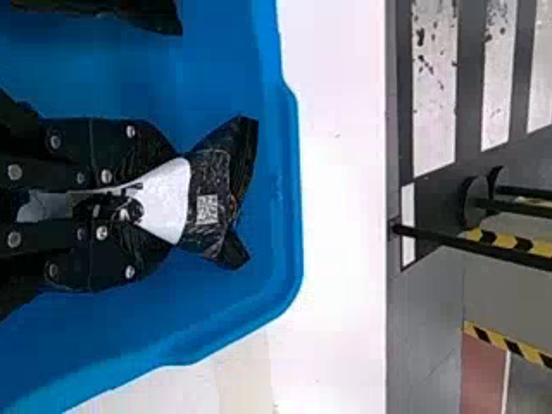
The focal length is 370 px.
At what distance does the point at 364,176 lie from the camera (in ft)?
1.149

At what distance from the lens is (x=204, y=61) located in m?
0.205

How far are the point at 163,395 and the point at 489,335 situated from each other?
2549 mm

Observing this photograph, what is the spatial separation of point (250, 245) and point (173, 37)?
0.415ft

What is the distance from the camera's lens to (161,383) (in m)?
0.254

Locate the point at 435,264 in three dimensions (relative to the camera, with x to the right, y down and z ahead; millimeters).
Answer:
(891, 322, 2038)

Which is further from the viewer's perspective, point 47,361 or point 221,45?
point 221,45

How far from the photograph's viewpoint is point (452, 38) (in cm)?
178.9

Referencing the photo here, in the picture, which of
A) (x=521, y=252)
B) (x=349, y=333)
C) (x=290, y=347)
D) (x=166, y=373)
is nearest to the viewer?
(x=166, y=373)

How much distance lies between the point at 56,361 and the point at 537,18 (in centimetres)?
319.5

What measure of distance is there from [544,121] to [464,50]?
4.728ft

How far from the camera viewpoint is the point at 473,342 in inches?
99.96

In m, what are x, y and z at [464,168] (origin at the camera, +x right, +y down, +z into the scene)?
(1.087, -0.224, 2.088)

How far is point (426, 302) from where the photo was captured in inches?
80.26

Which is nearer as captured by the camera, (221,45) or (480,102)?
(221,45)

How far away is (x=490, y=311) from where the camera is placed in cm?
222.3

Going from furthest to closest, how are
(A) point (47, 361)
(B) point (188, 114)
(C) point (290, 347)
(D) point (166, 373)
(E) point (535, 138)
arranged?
(E) point (535, 138) → (C) point (290, 347) → (D) point (166, 373) → (B) point (188, 114) → (A) point (47, 361)

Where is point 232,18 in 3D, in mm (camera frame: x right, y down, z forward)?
(-22, -95, 187)

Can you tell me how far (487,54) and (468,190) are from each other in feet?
2.554

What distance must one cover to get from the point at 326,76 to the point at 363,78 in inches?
1.77

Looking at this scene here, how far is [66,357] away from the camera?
161mm

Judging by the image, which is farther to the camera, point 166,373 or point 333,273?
point 333,273

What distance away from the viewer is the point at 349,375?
1.270 ft
